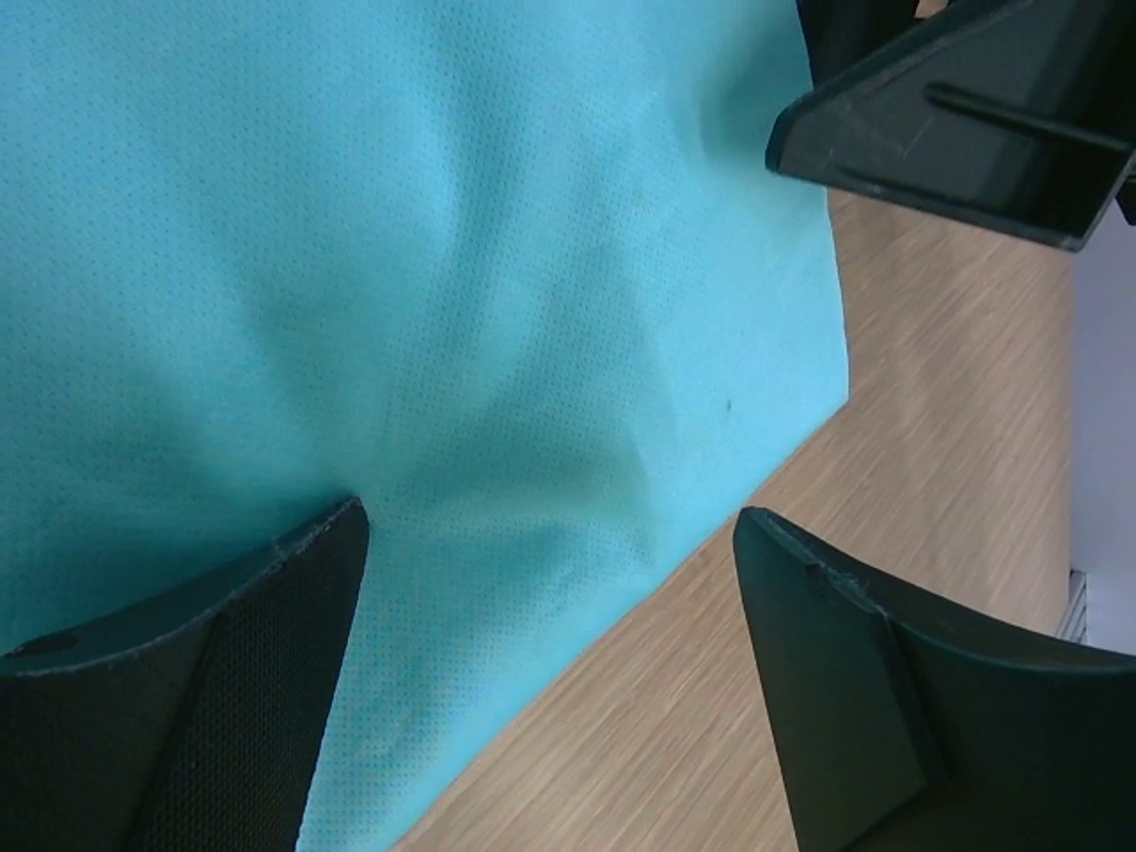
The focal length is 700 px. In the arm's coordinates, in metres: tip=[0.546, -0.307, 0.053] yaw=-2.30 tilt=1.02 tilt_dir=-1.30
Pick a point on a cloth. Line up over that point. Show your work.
Cloth: pixel (464, 265)
Where the gripper would land: (515, 506)
Gap right in the image ~ -0.018 m
Gap up in the image ~ 0.051 m
Image right, in the arm's axes = (cos(yaw), sin(yaw)) = (cos(-2.30), sin(-2.30)) = (-0.666, -0.746)
Image up, in the arm's axes = (-sin(yaw), cos(yaw)) = (0.746, -0.666)
Move = gap right * image right + gap up * image up = -0.018 * (-0.666, -0.746) + 0.051 * (0.746, -0.666) = (0.050, -0.021) m
Goal = tip + move = (0.546, -0.307) + (0.050, -0.021) = (0.596, -0.328) m
Distance to move = sqrt(0.050**2 + (-0.021)**2) = 0.054 m
Lined up before the move (within 0.02 m)? 0.054 >= 0.02, so no
